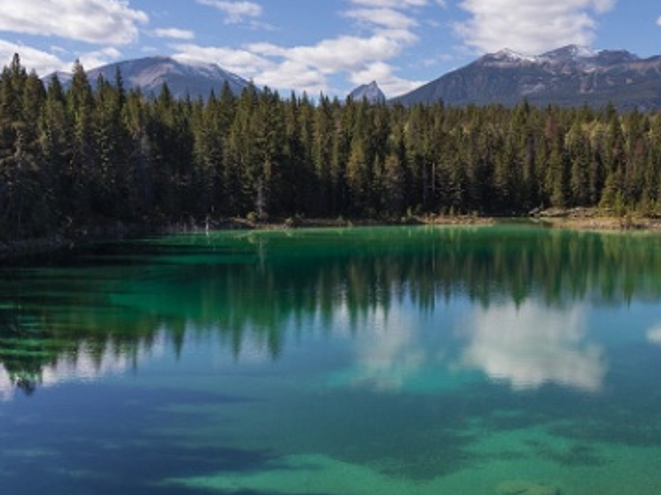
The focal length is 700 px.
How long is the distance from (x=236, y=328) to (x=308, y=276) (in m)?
18.0

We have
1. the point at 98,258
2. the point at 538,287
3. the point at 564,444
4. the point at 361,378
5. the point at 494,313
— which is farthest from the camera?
the point at 98,258

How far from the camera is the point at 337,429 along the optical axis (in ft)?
62.0

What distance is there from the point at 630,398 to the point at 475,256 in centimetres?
4399

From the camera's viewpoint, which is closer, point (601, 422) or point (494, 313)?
point (601, 422)

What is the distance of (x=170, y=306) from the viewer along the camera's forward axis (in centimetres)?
3938

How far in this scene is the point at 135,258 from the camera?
6381 cm

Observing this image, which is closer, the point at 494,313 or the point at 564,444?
the point at 564,444

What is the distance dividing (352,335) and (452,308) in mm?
9100

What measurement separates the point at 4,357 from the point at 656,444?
23.7 m

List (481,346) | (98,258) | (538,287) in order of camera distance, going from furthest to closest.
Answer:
(98,258) > (538,287) > (481,346)

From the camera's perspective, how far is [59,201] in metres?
83.5

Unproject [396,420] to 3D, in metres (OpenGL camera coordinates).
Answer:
(1.89, -4.91, -19.54)

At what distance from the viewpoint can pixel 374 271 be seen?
54102 mm

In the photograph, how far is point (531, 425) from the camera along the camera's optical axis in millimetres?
18763

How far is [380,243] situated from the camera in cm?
7928

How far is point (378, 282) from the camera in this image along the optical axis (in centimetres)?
4811

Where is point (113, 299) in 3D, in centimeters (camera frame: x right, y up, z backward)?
(-1232, -302, -4155)

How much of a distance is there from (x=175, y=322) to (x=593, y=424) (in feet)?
71.3

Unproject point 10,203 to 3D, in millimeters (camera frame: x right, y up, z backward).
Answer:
(-29688, 3989, -69386)

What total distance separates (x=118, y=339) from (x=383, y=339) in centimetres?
1138

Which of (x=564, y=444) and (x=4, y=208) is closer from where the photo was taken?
(x=564, y=444)

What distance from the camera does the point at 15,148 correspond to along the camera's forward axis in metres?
72.4
